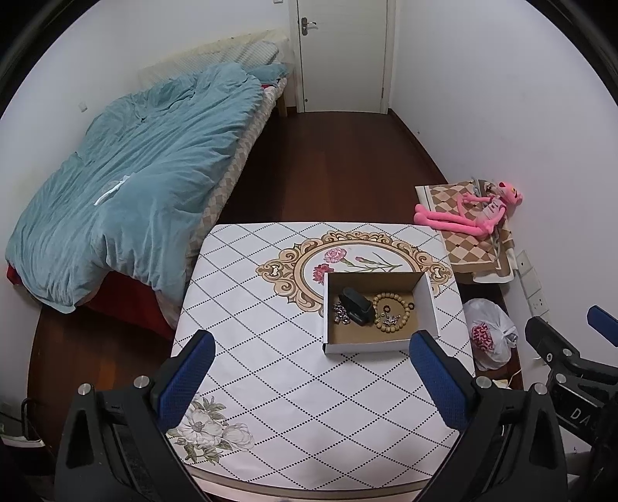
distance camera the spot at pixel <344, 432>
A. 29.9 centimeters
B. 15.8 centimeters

A. 29.9 centimeters

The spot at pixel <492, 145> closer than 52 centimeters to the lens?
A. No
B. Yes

A. No

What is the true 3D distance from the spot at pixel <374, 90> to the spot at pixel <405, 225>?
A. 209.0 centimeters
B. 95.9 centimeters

A. 209.0 centimeters

